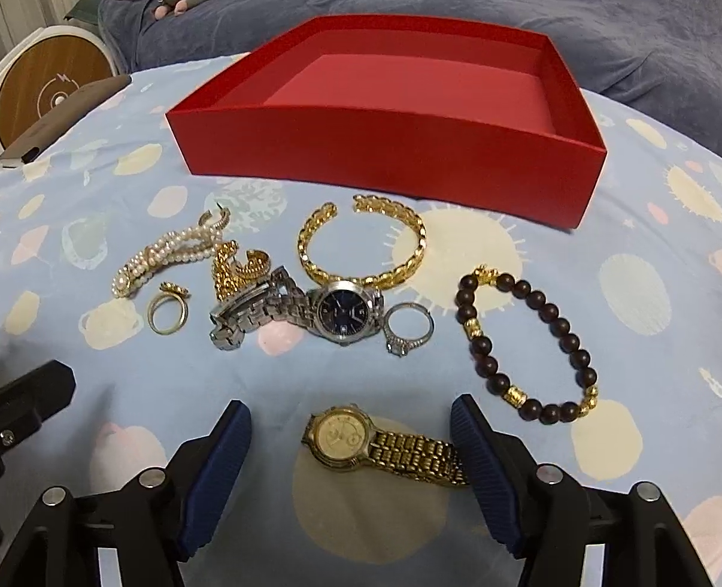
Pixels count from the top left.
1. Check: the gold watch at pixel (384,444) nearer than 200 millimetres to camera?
yep
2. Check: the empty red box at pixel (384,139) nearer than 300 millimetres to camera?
yep
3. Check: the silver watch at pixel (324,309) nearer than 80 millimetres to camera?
nope
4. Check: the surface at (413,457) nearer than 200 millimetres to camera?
yep
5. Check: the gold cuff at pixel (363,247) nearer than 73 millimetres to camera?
nope
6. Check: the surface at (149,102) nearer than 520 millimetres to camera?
yep
